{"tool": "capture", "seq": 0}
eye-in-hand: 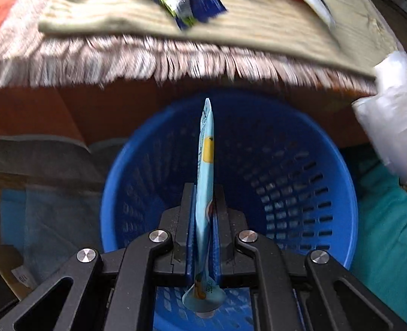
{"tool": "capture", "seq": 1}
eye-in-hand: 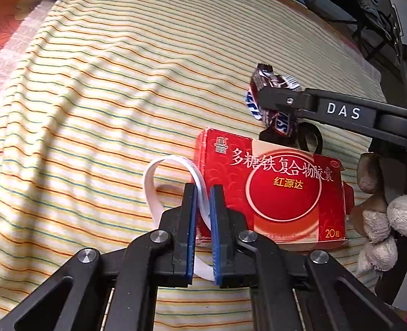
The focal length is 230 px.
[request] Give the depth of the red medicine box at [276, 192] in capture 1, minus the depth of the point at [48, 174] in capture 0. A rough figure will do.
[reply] -9 in
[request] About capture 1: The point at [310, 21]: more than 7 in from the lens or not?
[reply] Yes
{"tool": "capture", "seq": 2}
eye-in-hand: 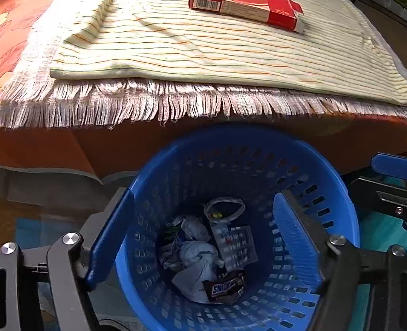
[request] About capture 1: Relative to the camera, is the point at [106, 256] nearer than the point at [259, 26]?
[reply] Yes
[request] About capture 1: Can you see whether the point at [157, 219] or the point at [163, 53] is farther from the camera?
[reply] The point at [163, 53]
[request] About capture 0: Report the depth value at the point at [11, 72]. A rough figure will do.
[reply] 5 in
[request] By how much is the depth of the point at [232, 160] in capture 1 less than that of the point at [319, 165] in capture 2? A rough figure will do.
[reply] 3 in
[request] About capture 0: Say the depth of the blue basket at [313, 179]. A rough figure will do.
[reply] 10 in
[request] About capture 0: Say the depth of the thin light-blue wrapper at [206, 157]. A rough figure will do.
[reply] 4 in
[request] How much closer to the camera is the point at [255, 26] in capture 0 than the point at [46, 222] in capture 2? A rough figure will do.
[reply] 8 in
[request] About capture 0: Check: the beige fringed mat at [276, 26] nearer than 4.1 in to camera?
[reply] No
